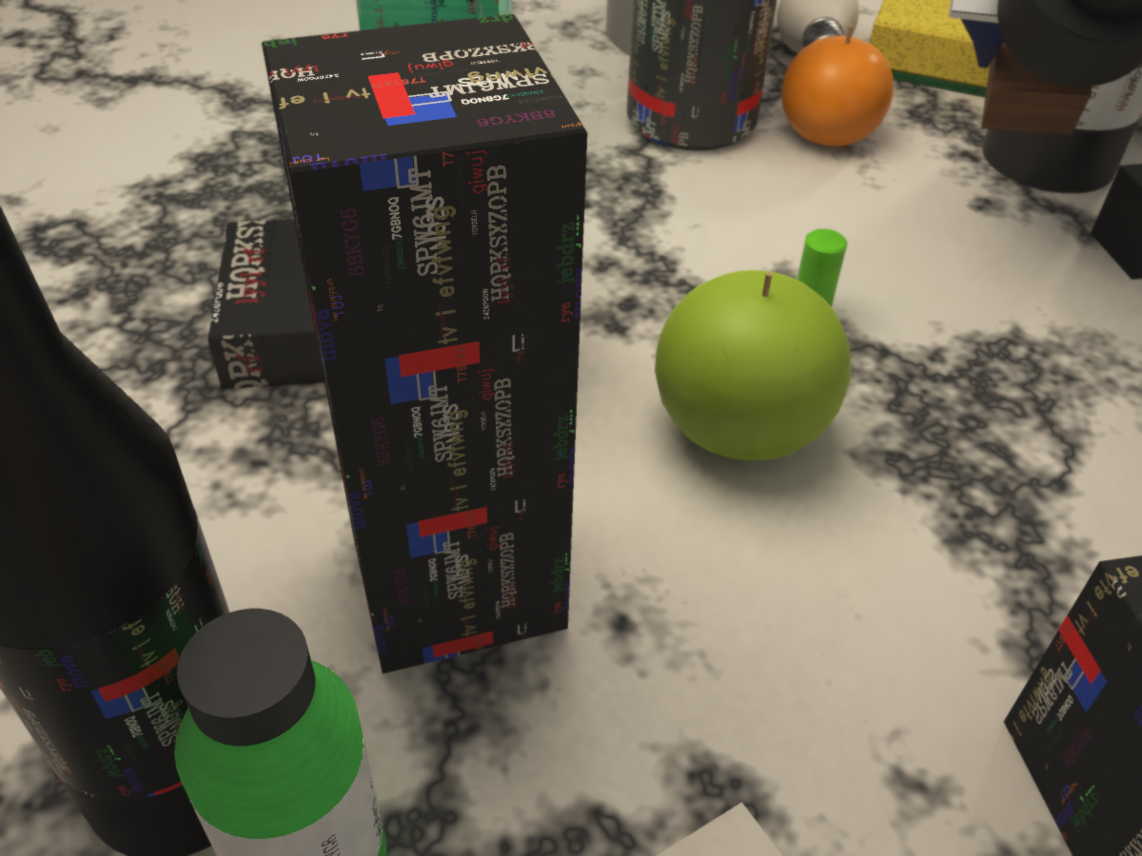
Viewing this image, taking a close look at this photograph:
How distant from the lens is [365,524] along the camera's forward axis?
32.1 cm

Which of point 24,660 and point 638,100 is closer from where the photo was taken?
point 24,660

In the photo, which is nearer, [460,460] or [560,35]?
[460,460]

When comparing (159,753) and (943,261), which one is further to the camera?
(943,261)

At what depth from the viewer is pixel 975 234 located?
1.901ft

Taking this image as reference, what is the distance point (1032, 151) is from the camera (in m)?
0.60

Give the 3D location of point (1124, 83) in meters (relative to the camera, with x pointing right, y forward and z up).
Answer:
(0.290, 0.563, 0.181)

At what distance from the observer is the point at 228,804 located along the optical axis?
260 mm

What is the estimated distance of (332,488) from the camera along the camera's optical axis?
1.441 feet

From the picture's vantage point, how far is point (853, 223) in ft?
1.92

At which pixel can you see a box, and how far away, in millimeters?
[443, 317], 276 millimeters

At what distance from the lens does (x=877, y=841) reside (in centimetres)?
34.0

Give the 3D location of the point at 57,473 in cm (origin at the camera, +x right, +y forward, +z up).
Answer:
(-10.8, 22.7, -1.0)

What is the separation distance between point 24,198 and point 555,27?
1.190 ft

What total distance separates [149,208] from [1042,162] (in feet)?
1.61

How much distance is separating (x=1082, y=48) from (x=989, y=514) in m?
0.19

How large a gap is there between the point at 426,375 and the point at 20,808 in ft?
0.65

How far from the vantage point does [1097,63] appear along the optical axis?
0.45 metres

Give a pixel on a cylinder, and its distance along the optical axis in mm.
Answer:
(822, 262), 493 mm
